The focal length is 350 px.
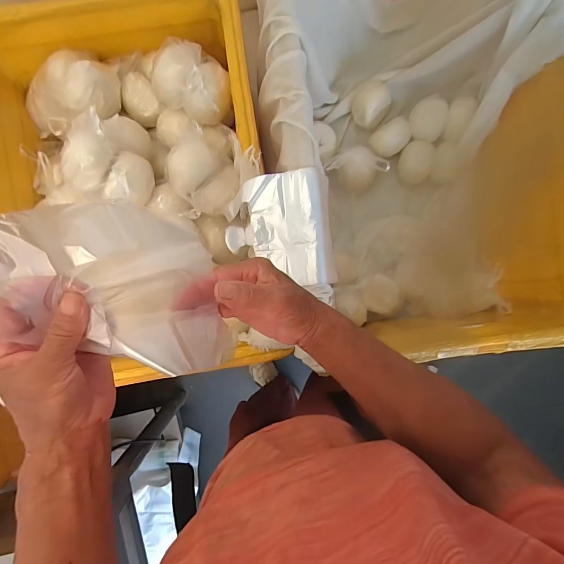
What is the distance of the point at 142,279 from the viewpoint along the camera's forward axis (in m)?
0.261

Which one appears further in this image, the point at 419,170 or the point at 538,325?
the point at 419,170

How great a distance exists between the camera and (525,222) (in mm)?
627

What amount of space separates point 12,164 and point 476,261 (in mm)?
865

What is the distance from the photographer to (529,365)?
4.151 ft

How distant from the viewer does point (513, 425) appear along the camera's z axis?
1398 millimetres

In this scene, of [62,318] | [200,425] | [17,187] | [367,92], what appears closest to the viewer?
[62,318]

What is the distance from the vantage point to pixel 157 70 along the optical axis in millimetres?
533

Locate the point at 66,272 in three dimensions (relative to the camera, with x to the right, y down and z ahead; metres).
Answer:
(-0.142, -0.006, 0.228)

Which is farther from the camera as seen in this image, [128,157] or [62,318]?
[128,157]

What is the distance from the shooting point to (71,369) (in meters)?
0.229

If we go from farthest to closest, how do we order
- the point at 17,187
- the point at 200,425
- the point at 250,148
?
the point at 200,425 > the point at 17,187 > the point at 250,148

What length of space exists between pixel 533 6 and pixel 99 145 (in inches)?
27.03

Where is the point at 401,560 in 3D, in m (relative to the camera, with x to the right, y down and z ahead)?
(0.073, 0.170, 0.210)

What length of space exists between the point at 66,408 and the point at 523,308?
71.7 cm

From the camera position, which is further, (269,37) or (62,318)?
(269,37)

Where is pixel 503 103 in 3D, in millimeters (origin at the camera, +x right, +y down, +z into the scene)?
(391, -316, 611)

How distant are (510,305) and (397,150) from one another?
391 mm

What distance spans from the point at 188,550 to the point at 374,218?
2.234ft

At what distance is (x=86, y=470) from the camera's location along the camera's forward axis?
0.247m

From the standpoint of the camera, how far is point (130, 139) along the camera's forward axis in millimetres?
547

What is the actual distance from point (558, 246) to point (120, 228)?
2.125 ft

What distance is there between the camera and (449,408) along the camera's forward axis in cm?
30.0
